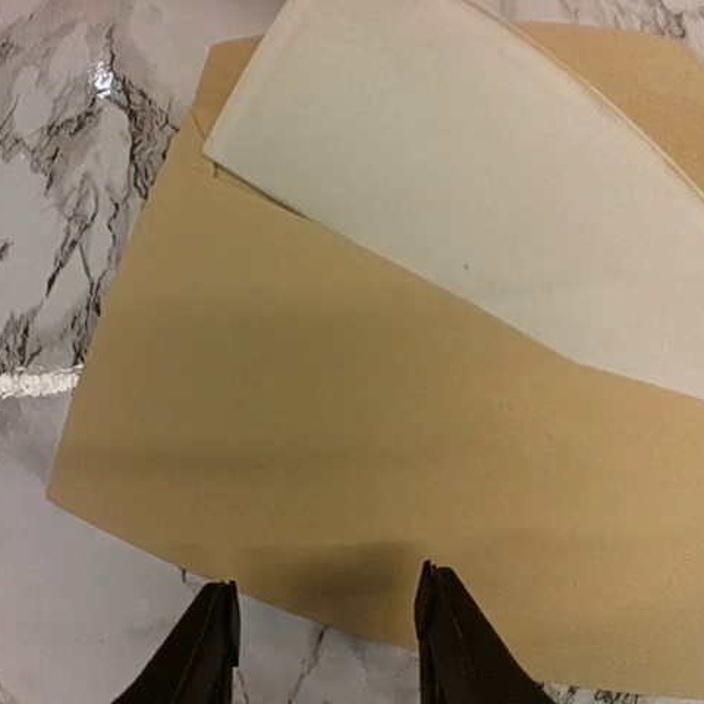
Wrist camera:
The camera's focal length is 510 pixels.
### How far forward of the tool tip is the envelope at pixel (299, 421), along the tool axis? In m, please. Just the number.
0.032

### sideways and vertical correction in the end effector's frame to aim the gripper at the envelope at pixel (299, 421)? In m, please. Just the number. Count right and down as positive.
-0.003, -0.024

